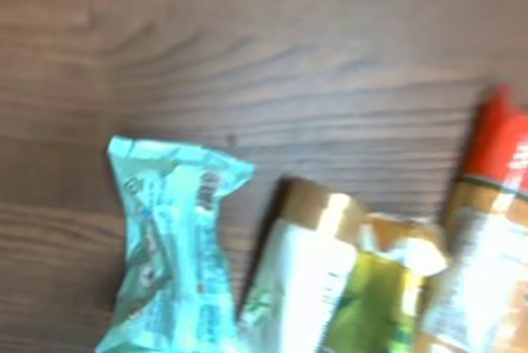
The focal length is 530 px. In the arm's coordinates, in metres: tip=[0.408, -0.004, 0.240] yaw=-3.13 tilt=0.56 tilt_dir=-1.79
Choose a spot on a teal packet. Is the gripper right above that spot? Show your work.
Teal packet: pixel (176, 176)
Going straight down, the gripper lands at: (202, 219)
Gap right in the picture ~ -0.015 m
Gap up in the picture ~ 0.023 m
Picture right, in the arm's axes = (cos(yaw), sin(yaw)) = (cos(-3.13), sin(-3.13)) = (-1.000, -0.012)
Picture up, in the arm's axes = (-sin(yaw), cos(yaw)) = (0.012, -1.000)
Move = gap right * picture right + gap up * picture up = -0.015 * (-1.000, -0.012) + 0.023 * (0.012, -1.000) = (0.015, -0.023) m
New position = tip + move = (0.408, -0.004) + (0.015, -0.023) = (0.423, -0.027) m
Length of the move = sqrt(0.015**2 + (-0.023)**2) = 0.027 m
Lined up (within 0.02 m)? 0.027 >= 0.02, so no
